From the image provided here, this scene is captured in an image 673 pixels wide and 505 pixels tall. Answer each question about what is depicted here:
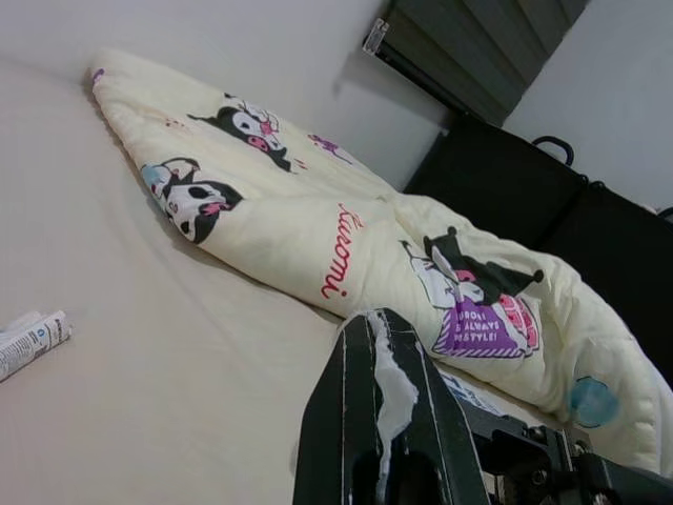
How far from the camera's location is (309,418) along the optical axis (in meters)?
0.075

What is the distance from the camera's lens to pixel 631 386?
57.1 cm

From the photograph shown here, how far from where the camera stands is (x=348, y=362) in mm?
84

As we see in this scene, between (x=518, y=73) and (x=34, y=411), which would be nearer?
(x=34, y=411)

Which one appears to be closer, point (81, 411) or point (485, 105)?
point (81, 411)

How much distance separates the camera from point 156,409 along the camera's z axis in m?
0.303

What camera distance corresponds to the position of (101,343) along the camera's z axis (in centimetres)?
32.5

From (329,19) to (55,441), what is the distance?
0.980m

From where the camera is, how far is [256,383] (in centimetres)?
37.5

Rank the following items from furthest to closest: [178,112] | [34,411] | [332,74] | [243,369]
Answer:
[332,74]
[178,112]
[243,369]
[34,411]

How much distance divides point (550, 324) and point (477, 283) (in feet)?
0.390

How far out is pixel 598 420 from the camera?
1.968 feet

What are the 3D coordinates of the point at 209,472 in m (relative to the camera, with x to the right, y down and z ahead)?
(-0.089, 0.148, 0.286)

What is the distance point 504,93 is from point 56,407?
5.410ft

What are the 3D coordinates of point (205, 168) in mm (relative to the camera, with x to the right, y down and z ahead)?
(-179, -110, 561)

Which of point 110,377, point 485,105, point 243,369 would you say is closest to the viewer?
point 110,377

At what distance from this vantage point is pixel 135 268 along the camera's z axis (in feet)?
1.380

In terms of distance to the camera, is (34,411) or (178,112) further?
(178,112)

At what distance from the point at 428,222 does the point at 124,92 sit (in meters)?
0.561

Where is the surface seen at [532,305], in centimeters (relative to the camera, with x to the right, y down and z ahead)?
(28.9, 8.1, 64.5)

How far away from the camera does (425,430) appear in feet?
0.226

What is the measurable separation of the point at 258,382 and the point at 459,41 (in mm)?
1195

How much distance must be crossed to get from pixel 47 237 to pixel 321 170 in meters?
0.593
